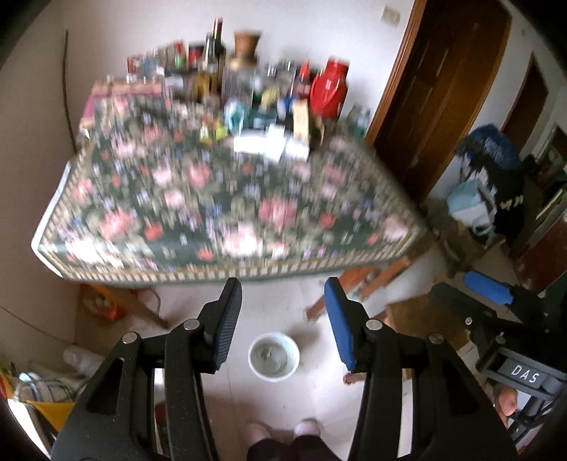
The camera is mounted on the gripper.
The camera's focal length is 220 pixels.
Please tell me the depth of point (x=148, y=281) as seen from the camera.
319 millimeters

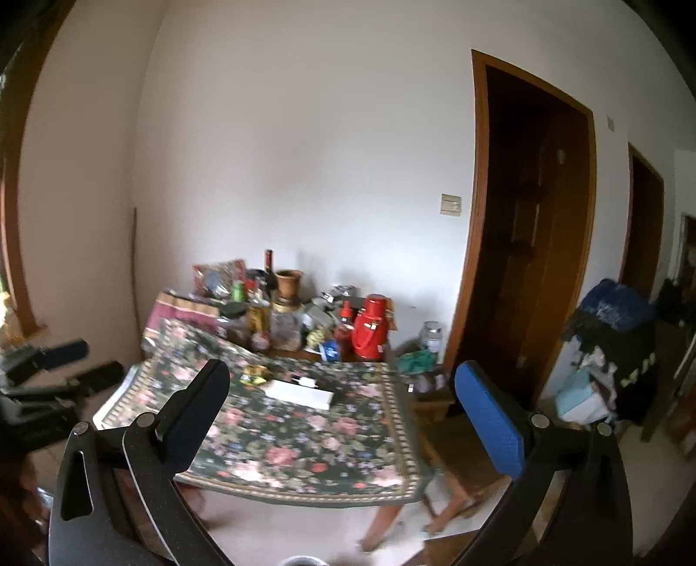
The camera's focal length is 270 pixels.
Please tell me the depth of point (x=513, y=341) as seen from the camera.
1595 millimeters

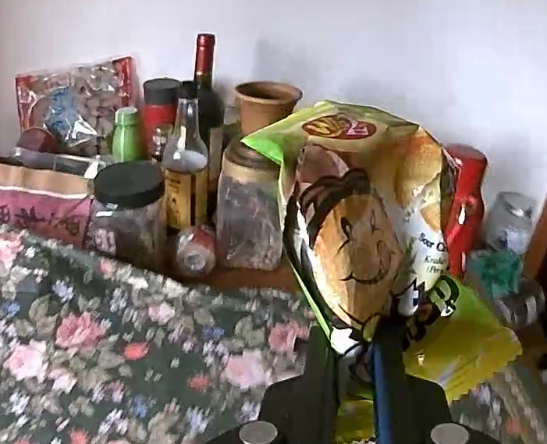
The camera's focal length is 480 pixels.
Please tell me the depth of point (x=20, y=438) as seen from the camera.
401 millimeters

